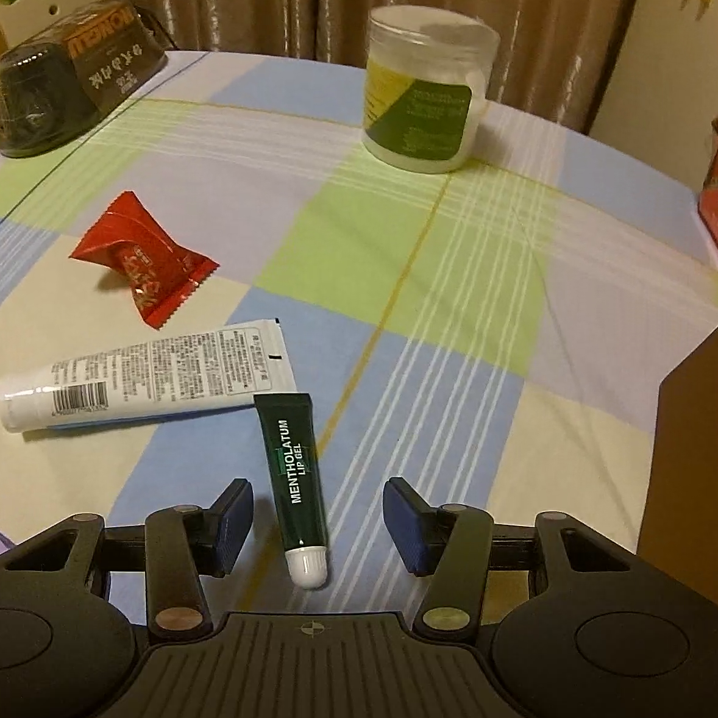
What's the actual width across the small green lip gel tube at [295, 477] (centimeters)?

1.9 cm

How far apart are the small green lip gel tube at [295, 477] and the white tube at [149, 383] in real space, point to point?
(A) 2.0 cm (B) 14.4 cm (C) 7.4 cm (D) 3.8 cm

C

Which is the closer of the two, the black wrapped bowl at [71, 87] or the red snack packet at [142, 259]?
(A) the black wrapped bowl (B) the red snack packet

B

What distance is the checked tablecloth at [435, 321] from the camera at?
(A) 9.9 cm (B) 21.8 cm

B

